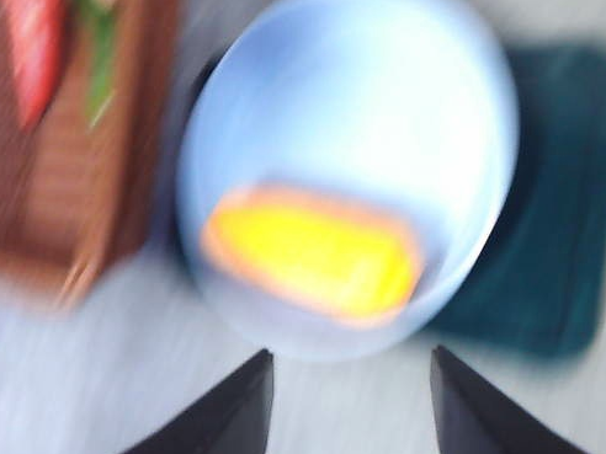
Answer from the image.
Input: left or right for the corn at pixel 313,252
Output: My answer: left.
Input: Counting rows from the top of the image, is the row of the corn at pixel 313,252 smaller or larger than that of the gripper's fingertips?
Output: The row number is smaller for the corn at pixel 313,252.
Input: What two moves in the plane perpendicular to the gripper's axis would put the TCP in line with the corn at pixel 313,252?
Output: Shift 19 mm left and 37 mm down.
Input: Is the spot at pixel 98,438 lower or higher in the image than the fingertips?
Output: In the image, the spot at pixel 98,438 appears lower than the fingertips.
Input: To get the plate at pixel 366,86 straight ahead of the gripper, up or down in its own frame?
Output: It's up.
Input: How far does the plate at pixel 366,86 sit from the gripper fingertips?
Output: 223 mm from the fingertips.
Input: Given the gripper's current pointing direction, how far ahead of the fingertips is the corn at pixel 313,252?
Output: I'd say 148 mm.
